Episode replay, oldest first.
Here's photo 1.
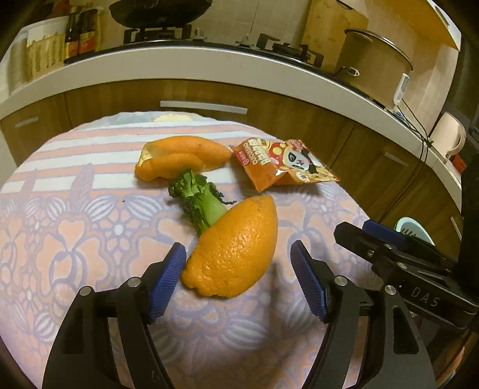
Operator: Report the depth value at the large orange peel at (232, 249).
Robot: 102 millimetres.
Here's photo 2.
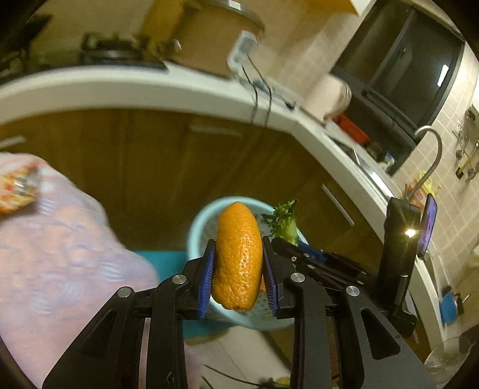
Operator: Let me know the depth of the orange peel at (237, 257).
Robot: 97 millimetres.
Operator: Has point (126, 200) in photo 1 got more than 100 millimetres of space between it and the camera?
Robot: Yes.
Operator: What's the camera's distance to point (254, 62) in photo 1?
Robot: 208 millimetres.
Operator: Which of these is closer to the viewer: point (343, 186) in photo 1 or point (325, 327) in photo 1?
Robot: Point (325, 327) in photo 1.
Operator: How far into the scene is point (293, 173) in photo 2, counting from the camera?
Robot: 553 millimetres.
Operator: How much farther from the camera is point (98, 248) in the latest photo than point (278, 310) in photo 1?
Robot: 40 millimetres.
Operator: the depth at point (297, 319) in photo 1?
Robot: 107 millimetres.
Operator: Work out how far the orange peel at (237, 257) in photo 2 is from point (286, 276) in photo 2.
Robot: 29 millimetres.
